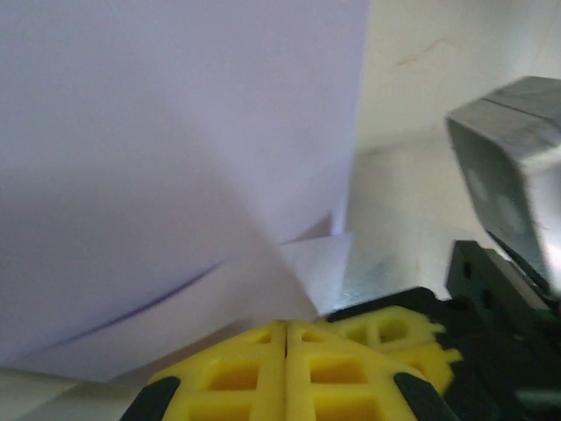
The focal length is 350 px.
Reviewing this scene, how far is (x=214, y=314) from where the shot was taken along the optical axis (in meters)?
0.10

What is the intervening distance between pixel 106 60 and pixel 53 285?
44mm

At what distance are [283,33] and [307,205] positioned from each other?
50 millimetres

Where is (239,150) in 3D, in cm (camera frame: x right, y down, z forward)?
(-1.0, -1.5, 8.7)

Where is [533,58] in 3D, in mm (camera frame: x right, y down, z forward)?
(162, -97, 219)

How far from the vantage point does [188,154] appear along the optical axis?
78 millimetres

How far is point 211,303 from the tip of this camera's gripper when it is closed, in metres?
0.02

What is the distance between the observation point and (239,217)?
0.306 ft

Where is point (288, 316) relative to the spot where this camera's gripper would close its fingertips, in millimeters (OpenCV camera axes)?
(1, 2, 27)

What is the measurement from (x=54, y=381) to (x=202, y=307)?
3.5 cm

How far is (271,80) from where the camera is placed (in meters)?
0.09

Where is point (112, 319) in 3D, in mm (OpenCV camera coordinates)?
(-38, 25, 77)

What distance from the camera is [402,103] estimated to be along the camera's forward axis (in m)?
0.13

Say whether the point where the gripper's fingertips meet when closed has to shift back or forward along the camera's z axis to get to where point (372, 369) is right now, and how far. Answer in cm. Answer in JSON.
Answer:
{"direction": "back", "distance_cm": 2.8}

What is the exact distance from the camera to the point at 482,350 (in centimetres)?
9.4

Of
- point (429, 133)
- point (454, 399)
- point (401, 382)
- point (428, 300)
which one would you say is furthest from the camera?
point (429, 133)

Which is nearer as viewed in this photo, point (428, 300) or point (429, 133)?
point (428, 300)

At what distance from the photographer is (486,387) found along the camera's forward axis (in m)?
0.09

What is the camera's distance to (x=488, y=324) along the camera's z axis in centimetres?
10.8

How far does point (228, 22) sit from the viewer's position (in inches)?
2.96

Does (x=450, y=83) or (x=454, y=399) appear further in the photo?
(x=450, y=83)

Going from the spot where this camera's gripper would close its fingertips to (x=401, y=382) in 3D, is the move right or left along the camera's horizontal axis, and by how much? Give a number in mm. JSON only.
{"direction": "right", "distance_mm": 20}

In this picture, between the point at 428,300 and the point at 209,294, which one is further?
the point at 428,300

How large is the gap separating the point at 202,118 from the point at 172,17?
2.1 centimetres

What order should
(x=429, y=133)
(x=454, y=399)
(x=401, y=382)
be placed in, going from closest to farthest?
(x=401, y=382) < (x=454, y=399) < (x=429, y=133)

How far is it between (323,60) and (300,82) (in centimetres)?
1.1

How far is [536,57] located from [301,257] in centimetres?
22.6
